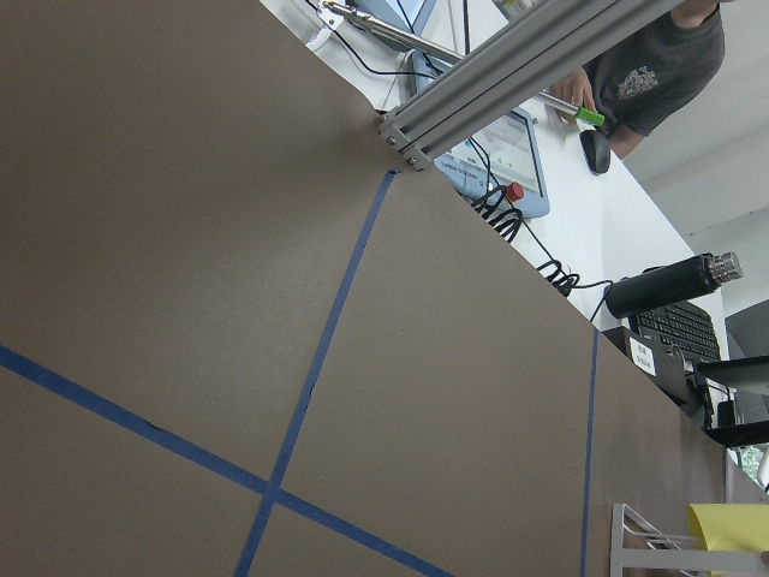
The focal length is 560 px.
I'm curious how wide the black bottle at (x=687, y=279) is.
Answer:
around 6.7 centimetres
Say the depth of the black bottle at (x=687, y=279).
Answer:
around 97.4 centimetres
